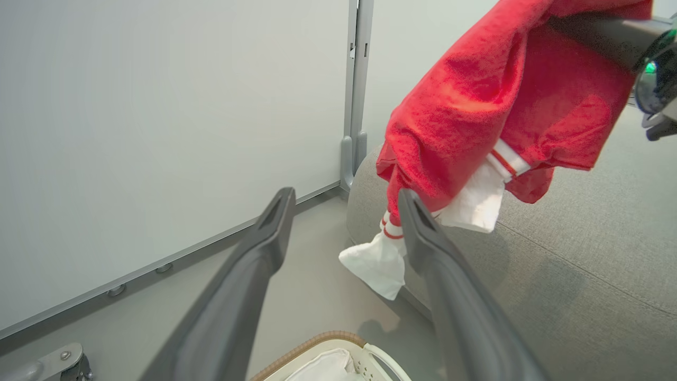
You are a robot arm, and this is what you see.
which of pixel (440,94) and pixel (289,54) does the camera see from farther away

pixel (289,54)

At what distance from the camera does pixel (318,214) appear (centimetres)?

85.8cm

Pixel (211,201) is how far from pixel (464,65) (centimetres)?

61.3cm

Could you check which is nearer to the camera, pixel (219,290) or pixel (211,201)?

pixel (219,290)

